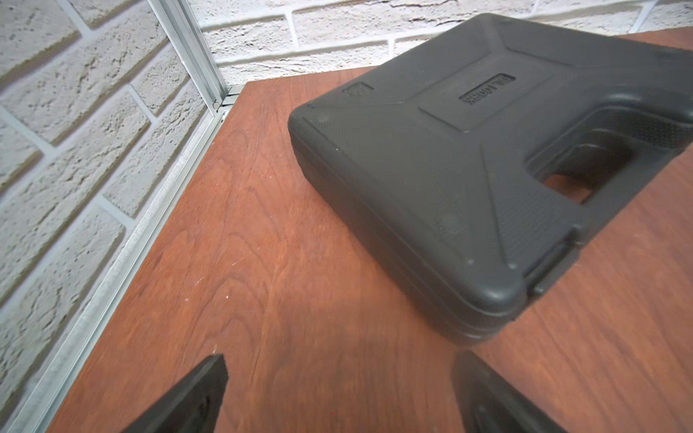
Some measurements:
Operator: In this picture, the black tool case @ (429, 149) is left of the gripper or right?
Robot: right
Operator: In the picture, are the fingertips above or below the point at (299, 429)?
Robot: above
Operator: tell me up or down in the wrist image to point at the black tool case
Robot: up
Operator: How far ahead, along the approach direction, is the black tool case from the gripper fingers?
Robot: 8.5 centimetres
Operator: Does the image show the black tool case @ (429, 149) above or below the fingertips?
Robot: above
